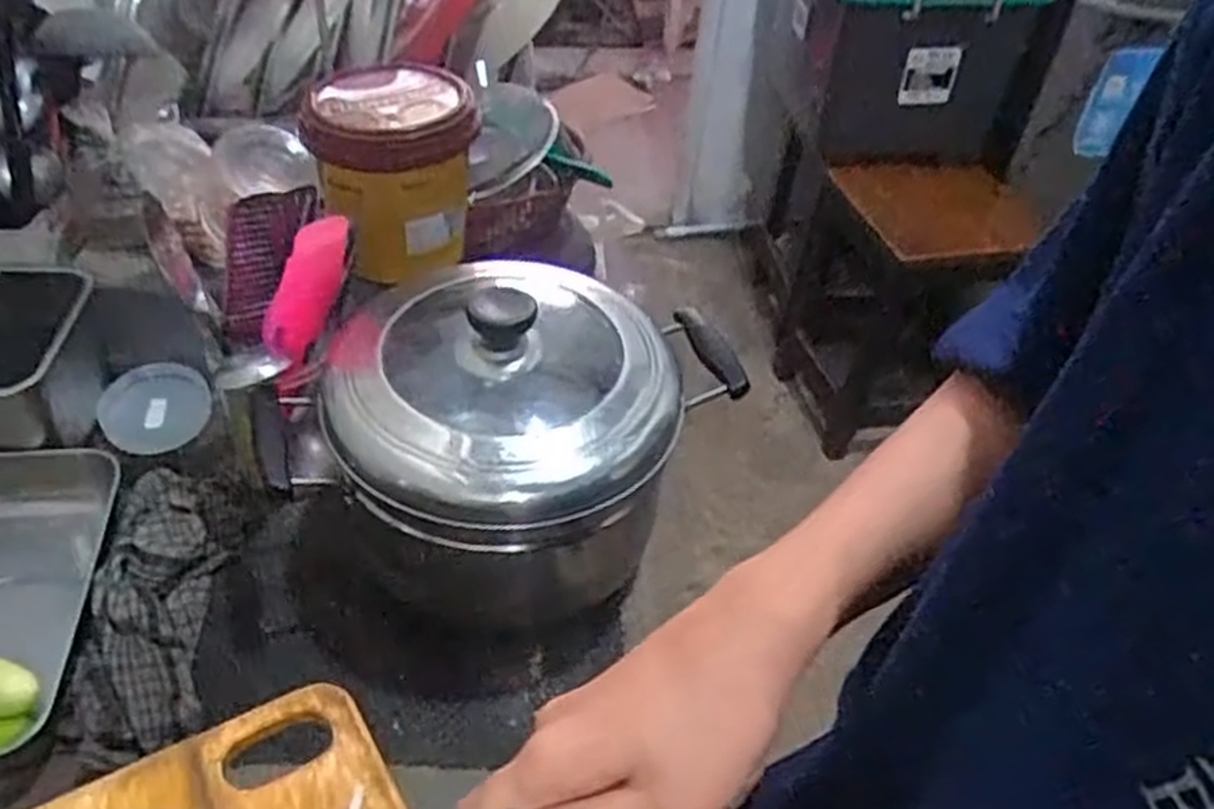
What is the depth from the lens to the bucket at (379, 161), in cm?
72.4
